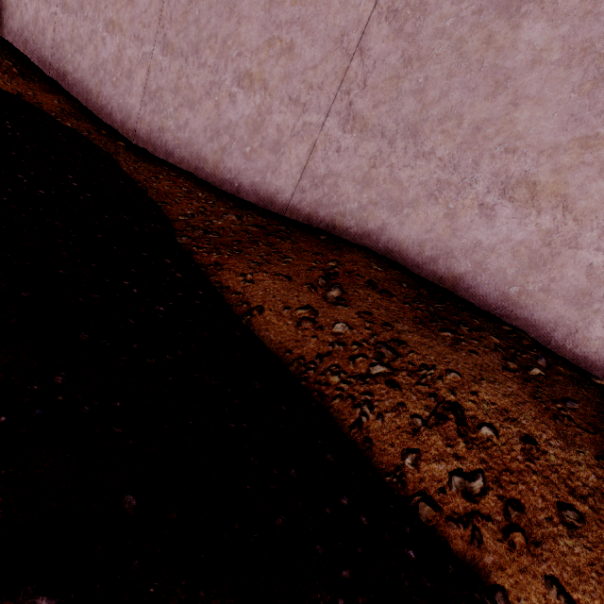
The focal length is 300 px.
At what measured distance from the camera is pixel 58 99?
645 centimetres

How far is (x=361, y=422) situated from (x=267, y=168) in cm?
387

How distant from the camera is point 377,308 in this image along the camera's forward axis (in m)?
2.59

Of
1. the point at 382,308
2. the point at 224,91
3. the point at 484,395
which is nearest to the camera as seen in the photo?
the point at 484,395

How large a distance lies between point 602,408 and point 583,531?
113 centimetres

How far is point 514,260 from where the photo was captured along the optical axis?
3.05 meters

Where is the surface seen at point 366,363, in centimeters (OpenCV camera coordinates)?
(45, 43, 212)

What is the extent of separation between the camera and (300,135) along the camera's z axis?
4121 mm

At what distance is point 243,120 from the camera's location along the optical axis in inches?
180

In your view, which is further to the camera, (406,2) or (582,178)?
(406,2)

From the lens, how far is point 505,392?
201 centimetres

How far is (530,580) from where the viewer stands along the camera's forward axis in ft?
4.46

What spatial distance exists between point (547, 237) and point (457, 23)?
236 cm

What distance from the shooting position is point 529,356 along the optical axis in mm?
2482

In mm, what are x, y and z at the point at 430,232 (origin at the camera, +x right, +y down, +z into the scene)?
(1458, -785, 3418)

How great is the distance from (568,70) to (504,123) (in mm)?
569

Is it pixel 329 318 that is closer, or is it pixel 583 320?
pixel 329 318

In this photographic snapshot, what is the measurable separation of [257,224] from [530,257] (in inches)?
119

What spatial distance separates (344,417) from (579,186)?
3.00m

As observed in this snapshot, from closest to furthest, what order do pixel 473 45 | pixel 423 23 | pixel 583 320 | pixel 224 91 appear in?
pixel 583 320 < pixel 473 45 < pixel 423 23 < pixel 224 91

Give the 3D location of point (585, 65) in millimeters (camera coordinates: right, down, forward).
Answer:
(2480, -2067, 2641)

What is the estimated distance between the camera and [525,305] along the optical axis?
120 inches

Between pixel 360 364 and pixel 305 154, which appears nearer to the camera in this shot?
pixel 360 364
